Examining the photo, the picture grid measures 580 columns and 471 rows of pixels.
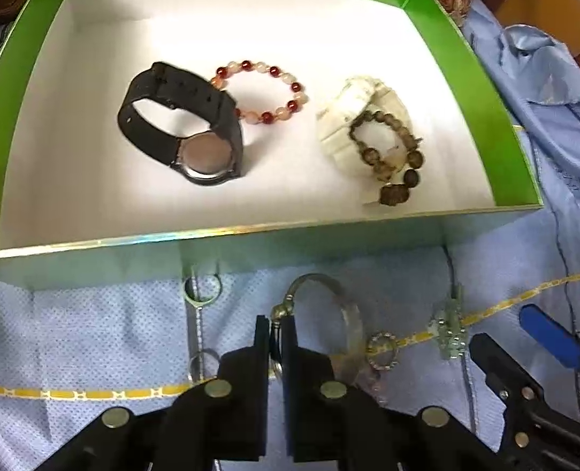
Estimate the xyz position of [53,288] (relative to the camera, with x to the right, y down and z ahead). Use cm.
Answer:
(-11.7, 2.6, 13.0)

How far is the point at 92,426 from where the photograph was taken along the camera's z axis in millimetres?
59

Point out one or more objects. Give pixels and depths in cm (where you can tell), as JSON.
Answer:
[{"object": "green box", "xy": [218, 250]}, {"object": "black watch", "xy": [181, 131], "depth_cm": 17.7}, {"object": "red bead bracelet", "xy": [266, 92]}, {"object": "silver bangle", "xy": [345, 306]}, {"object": "white bracelet", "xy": [336, 120]}, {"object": "brown bead bracelet", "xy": [395, 158]}]

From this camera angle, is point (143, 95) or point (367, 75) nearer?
point (143, 95)

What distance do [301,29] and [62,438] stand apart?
0.314 metres

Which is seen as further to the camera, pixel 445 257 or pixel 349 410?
pixel 445 257

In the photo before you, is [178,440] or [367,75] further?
[367,75]

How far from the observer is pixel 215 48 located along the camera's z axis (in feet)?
0.662

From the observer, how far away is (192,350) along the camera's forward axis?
0.480ft

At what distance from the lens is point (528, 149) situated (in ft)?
0.852

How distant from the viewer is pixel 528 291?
210 mm

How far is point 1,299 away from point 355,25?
12.44 inches

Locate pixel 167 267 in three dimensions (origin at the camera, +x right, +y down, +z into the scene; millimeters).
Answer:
(-50, 13, 127)

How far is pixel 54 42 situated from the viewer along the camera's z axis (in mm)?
143

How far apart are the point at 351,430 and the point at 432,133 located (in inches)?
8.85

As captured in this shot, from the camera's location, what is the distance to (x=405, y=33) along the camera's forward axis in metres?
0.230

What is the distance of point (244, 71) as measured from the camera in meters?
0.203

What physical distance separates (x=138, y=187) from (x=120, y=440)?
0.134m
